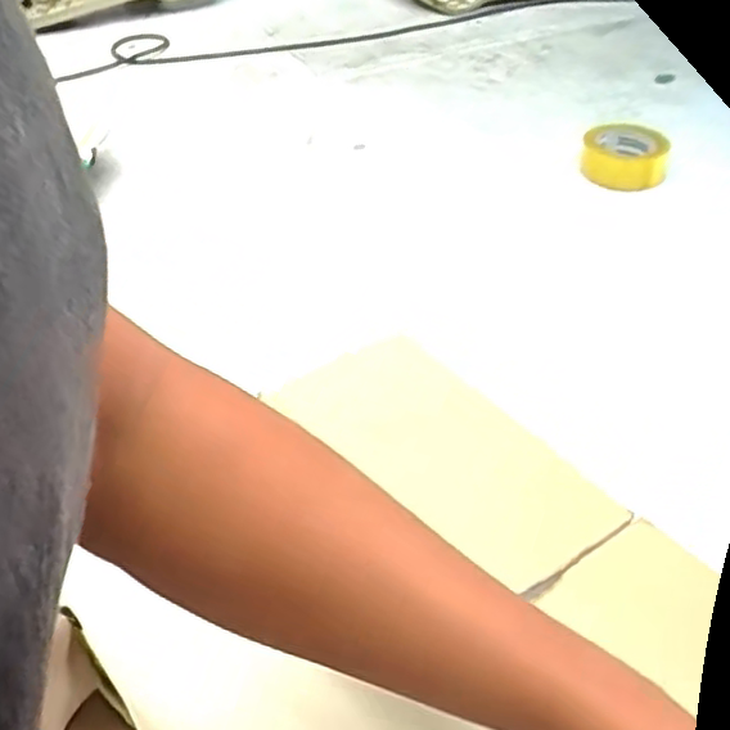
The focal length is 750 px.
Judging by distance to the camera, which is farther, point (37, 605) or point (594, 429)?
point (594, 429)

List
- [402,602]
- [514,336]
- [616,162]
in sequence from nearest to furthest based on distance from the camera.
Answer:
[402,602] < [616,162] < [514,336]

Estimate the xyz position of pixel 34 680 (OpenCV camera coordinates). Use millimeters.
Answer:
(-60, 57, 136)

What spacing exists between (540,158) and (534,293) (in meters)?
0.232

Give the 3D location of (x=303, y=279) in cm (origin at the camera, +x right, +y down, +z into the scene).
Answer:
(-10.7, -15.0, 131.7)

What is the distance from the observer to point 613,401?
1252mm

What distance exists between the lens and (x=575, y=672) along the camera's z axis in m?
0.270

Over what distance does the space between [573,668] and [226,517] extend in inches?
5.36

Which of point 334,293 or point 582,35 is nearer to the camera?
point 334,293

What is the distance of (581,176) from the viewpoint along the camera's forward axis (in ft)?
3.241

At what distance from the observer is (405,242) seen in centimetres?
125.0

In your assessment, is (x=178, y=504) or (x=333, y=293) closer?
(x=178, y=504)

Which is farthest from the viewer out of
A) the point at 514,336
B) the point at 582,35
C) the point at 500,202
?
the point at 582,35

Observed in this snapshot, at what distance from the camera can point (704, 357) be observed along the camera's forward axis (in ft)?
3.803

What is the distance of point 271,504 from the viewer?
0.268 meters

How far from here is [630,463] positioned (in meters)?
1.288

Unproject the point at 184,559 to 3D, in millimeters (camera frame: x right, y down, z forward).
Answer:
(-68, 74, 285)

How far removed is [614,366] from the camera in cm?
121.5

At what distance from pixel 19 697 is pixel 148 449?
14.3 centimetres

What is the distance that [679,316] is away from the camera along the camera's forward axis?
112.4 centimetres

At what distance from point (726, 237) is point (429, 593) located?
2.990ft

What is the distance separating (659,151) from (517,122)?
0.231 m

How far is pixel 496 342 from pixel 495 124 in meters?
0.361
